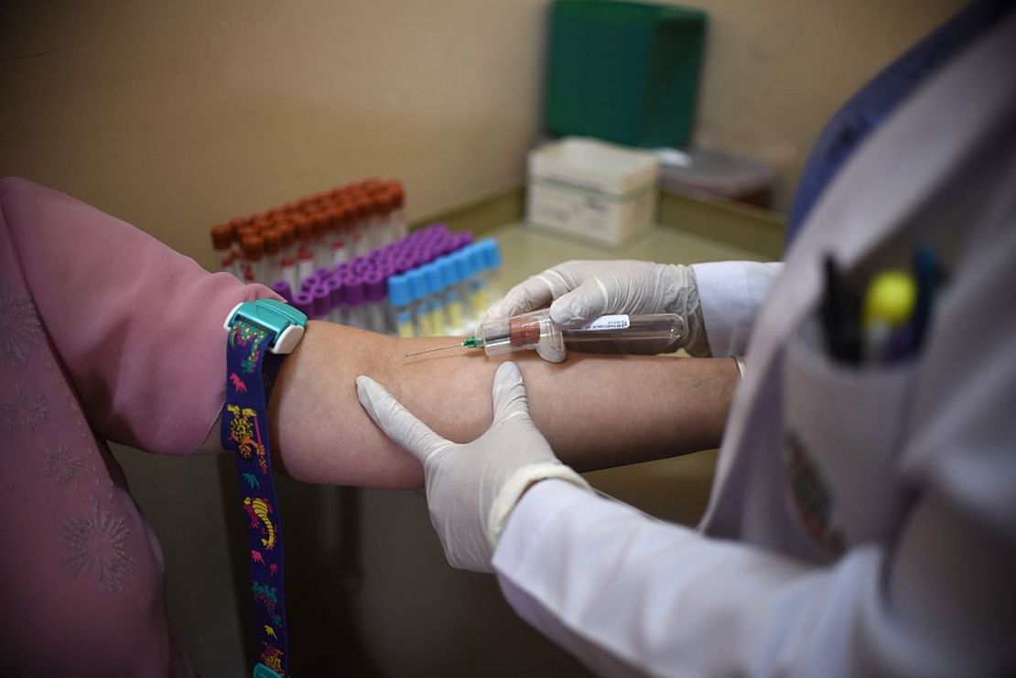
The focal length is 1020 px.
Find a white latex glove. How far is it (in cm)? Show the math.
Pixel: (472, 466)
Edge pixels: (367, 377), (511, 509)
Size in the image = sqrt((511 - 367)^2 + (509 - 377)^2) = 195 px
Physical size ≈ 11.4 cm
Distance = focal length * physical size / size in the image = 1020 * 11.4 / 195 = 59.6 cm
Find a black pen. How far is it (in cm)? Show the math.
Pixel: (840, 316)
Edge pixels: (829, 254), (849, 362)
Size in the image = sqrt((849 - 829)^2 + (362 - 254)^2) = 110 px
Physical size ≈ 4.6 cm
Distance = focal length * physical size / size in the image = 1020 * 4.6 / 110 = 42.7 cm
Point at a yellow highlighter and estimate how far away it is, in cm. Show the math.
Pixel: (887, 312)
Edge pixels: (871, 361), (899, 271)
Size in the image = sqrt((899 - 871)^2 + (361 - 271)^2) = 94 px
Physical size ≈ 3.8 cm
Distance = focal length * physical size / size in the image = 1020 * 3.8 / 94 = 41.2 cm
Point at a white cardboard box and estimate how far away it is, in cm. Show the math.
Pixel: (592, 188)
Edge pixels: (527, 182), (655, 196)
Size in the image = sqrt((655 - 527)^2 + (196 - 182)^2) = 129 px
Physical size ≈ 13.7 cm
Distance = focal length * physical size / size in the image = 1020 * 13.7 / 129 = 108.3 cm
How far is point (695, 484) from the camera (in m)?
0.709
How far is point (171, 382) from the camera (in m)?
0.610
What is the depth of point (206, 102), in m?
0.810
